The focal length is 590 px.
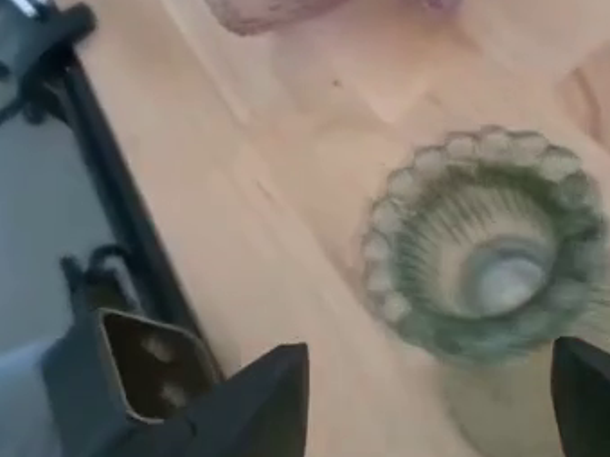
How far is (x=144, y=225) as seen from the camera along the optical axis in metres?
0.269

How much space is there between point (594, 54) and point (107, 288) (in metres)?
0.190

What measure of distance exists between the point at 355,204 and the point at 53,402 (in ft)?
0.378

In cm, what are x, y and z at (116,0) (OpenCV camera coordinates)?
(-10.9, -13.3, 36.5)

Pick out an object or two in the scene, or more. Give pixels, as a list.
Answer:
- olive-green glass holder (484, 268)

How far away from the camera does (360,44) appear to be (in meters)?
0.244

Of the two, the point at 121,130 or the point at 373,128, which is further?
the point at 121,130

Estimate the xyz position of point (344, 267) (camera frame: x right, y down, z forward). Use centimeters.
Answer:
(1.4, 1.4, 20.4)

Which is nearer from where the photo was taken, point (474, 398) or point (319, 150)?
point (474, 398)

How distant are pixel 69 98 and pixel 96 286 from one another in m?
0.170

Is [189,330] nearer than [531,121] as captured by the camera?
No

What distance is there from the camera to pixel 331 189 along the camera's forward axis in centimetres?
22.1

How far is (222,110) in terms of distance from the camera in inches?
10.71

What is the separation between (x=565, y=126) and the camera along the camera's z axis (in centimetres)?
18.1

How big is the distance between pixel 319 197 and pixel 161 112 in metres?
0.113

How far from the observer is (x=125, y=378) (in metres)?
0.174

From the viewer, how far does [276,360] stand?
0.090 meters

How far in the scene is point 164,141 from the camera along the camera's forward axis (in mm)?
284
